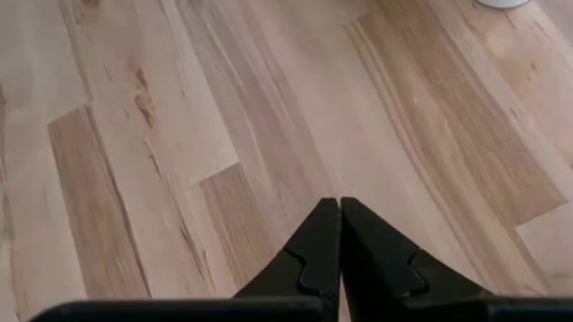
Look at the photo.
Q1. From this vantage point, how far off is point 21,20?
A1. The depth of point 21,20 is 35.1 centimeters.

Q2. From where this photo was taken, how far away is point 571,259?
A2. Judging by eye, point 571,259 is 21.1 centimeters from the camera.

Q3. How do point 519,148 and point 162,95 compare, which is closer to the camera?
A3. For point 519,148 versus point 162,95, closer to the camera is point 519,148.

Q4. Say the depth of point 226,119.
A4. In this image, the depth of point 226,119 is roughly 28.0 centimeters.

Q5. Depth to point 282,258, please.
A5. Point 282,258 has a depth from the camera of 7.0 centimeters.

